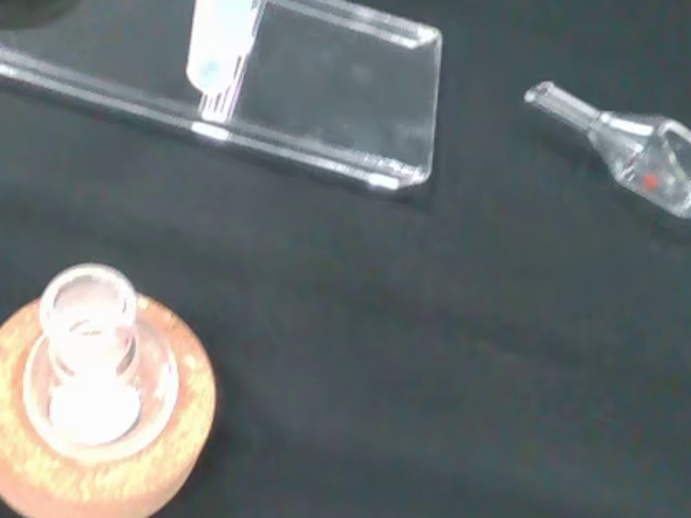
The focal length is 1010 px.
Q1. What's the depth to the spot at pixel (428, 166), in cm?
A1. 47.3 centimeters

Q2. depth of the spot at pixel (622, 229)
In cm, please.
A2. 49.0 centimeters

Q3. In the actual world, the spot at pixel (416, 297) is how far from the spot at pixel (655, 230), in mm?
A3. 138 millimeters

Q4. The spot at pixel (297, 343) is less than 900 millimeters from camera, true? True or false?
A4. True

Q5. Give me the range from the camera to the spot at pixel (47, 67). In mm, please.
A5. 436 millimeters

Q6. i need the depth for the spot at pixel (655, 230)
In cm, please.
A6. 49.6 centimeters

